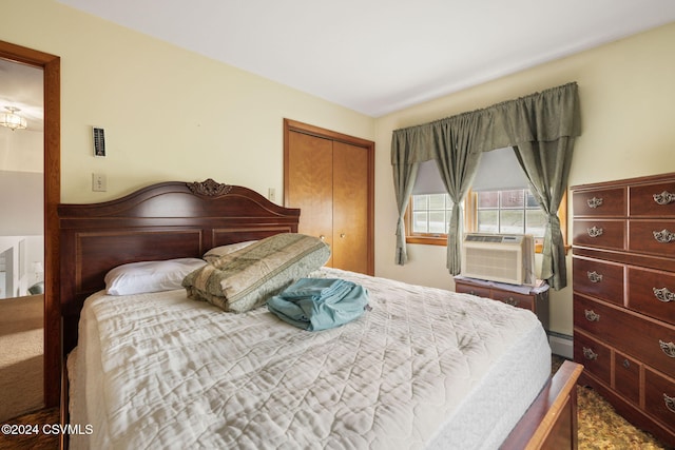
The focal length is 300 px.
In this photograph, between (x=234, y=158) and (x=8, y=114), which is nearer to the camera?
(x=234, y=158)

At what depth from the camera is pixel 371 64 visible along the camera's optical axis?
8.41 feet

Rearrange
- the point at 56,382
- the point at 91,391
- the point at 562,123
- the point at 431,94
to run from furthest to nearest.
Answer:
the point at 431,94 → the point at 562,123 → the point at 56,382 → the point at 91,391

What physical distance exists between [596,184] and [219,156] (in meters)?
2.68

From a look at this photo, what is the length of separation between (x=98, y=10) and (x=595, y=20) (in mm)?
3221

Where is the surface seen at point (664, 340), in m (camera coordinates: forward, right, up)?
(1.46, 1.61, -0.57)

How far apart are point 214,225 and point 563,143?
111 inches

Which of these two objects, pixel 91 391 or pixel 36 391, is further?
pixel 36 391

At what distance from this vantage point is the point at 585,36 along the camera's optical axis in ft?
7.00

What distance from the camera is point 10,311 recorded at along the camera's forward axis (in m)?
3.37

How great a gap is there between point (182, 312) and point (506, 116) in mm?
2898

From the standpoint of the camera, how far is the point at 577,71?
7.71 feet

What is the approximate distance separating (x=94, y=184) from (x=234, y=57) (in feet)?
4.72

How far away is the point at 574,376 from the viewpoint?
50.0 inches

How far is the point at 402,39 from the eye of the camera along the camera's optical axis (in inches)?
86.5

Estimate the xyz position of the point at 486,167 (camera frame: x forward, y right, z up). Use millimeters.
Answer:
(2865, 1443, 561)

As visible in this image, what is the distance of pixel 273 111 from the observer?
112 inches

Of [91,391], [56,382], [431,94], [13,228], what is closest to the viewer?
[91,391]

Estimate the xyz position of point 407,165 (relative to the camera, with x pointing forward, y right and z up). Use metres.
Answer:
(3.43, 0.81, 0.68)

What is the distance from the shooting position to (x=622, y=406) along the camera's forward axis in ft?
5.48

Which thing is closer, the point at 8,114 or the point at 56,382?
the point at 56,382

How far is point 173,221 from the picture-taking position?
214 cm

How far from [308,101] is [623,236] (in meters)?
2.77
